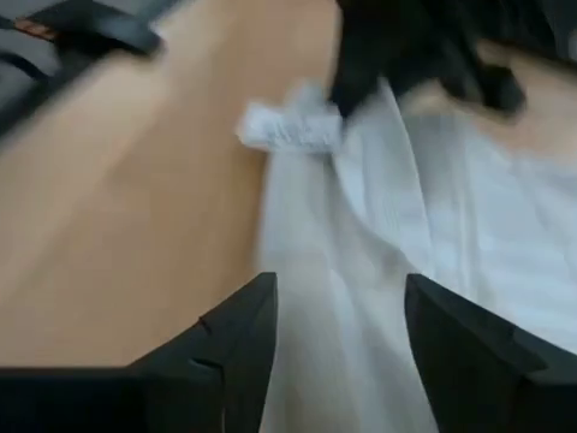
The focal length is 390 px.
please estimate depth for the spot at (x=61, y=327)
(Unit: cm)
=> It's roughly 12.7 cm from the lens.
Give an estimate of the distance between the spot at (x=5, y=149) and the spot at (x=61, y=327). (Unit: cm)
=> ~9.1 cm
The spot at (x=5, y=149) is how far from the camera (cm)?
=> Somewhere near 17.0 cm.
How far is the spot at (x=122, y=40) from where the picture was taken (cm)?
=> It's about 24.0 cm away.
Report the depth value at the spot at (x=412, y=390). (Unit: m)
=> Roughly 0.132 m.
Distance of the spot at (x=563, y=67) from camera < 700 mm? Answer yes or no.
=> yes
